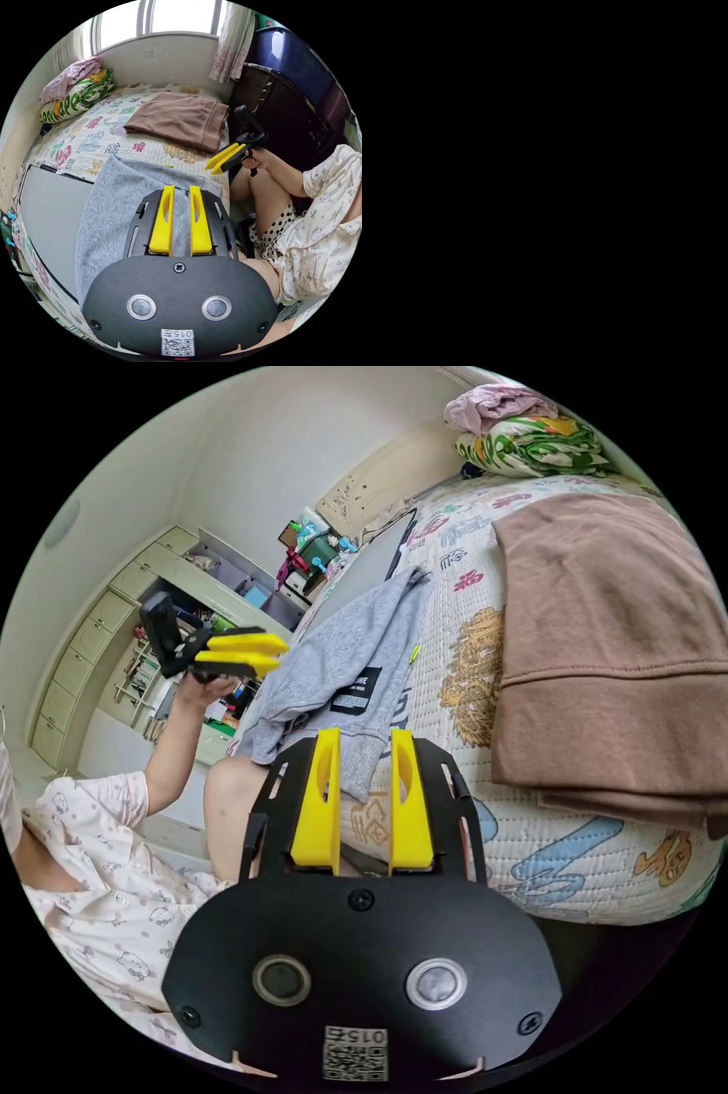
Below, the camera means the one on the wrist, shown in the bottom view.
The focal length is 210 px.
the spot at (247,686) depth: 13.4 ft
